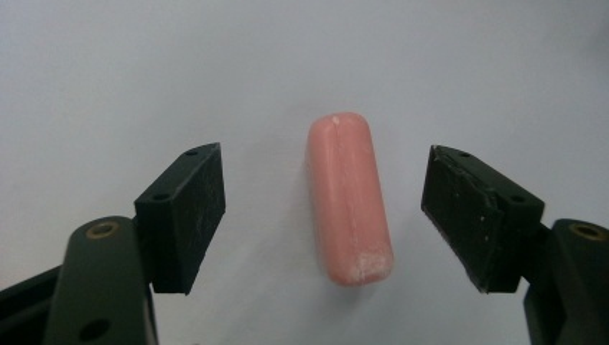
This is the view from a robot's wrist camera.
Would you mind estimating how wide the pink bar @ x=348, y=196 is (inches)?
about 1.2 inches

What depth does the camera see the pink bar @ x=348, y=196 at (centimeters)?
about 13.4 centimeters

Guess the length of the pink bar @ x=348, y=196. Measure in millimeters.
about 74 millimeters

